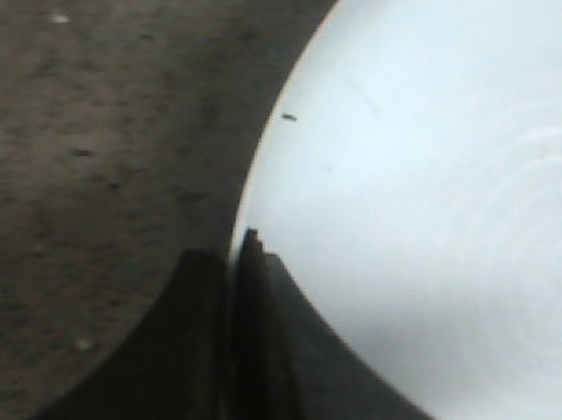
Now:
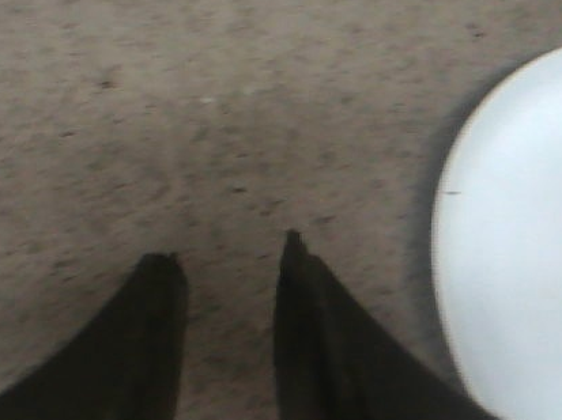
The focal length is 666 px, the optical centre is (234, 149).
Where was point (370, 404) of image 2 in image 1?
on the gripper
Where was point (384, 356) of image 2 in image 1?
on the gripper
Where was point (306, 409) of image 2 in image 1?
on the gripper
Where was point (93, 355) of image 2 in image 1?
on the gripper
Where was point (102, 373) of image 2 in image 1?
on the gripper
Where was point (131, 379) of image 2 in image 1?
on the gripper
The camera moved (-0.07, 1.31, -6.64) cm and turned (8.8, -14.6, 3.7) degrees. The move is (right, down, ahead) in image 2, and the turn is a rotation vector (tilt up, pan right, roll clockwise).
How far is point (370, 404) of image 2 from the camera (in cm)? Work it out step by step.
Match in image 1: it moves with the camera, so can't triangulate
Depth by eye ~ 7.3 cm
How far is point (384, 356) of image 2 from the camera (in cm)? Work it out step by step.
Match in image 1: it moves with the camera, so can't triangulate
Depth by eye ~ 8.4 cm
